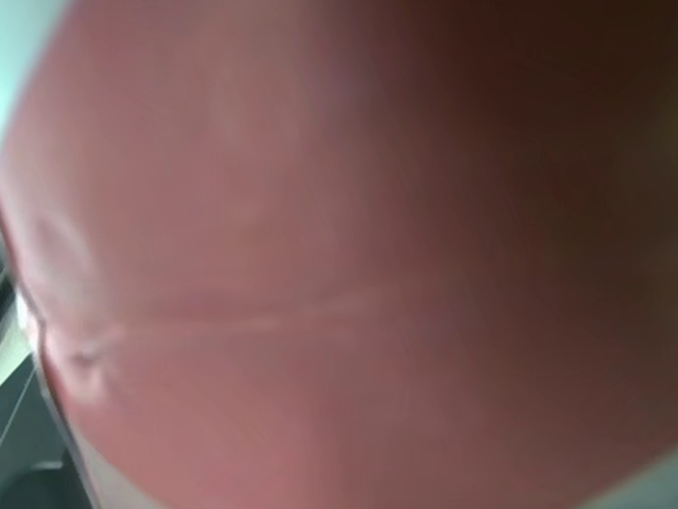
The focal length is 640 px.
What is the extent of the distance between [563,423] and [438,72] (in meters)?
0.036

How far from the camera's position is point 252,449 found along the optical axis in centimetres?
6.3

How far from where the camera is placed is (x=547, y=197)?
56 mm

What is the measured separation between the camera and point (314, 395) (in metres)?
0.061

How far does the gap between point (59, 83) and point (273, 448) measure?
39mm

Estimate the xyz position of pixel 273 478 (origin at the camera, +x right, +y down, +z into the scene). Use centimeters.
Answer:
(-0.7, 2.2, 6.4)

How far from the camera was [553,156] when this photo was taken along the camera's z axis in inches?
2.16

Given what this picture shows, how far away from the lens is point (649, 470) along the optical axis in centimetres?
6.8

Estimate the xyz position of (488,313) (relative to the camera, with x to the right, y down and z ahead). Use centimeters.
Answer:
(1.3, 0.5, 5.9)

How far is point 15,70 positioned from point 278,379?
0.119ft

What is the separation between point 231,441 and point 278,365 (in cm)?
1.0

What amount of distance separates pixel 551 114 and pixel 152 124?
3.3 cm

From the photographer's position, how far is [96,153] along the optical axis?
0.055 metres

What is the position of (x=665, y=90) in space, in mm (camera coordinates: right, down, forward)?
(27, -14, 54)

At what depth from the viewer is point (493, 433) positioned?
0.207 ft

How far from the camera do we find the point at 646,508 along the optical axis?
6.9 cm

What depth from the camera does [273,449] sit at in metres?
0.063
